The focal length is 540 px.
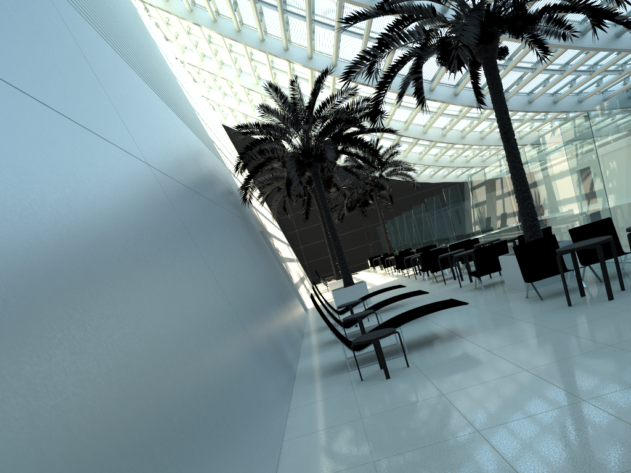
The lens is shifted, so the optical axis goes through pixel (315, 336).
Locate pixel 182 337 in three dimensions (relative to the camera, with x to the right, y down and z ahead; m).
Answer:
(-0.99, 0.01, 4.01)

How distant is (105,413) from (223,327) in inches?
122

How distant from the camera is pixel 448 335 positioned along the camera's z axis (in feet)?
25.5

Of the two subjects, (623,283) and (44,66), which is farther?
(623,283)

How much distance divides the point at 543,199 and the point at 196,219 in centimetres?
803

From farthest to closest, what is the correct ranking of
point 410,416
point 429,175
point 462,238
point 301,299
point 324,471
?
point 429,175, point 301,299, point 462,238, point 410,416, point 324,471

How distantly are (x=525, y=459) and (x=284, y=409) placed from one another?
322 cm

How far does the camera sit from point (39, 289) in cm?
242

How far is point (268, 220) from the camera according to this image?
92.5 feet

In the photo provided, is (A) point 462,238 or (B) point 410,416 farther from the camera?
(A) point 462,238

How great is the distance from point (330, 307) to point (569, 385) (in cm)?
834

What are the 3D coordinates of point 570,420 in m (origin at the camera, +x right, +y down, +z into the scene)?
(1.79, 0.59, 3.76)

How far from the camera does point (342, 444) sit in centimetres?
465

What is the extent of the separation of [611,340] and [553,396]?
146cm

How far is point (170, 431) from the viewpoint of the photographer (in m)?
2.94

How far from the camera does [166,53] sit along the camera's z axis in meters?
21.0

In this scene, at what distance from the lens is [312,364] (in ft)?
28.8

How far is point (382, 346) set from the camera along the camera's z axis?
8494 millimetres

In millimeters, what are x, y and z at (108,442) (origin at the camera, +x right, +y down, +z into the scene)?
(-882, 453, 2293)

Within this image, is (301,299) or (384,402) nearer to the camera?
(384,402)

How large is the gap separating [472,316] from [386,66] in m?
14.1

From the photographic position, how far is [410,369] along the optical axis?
6503 mm

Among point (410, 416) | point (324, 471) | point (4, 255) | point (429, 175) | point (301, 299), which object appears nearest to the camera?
point (4, 255)
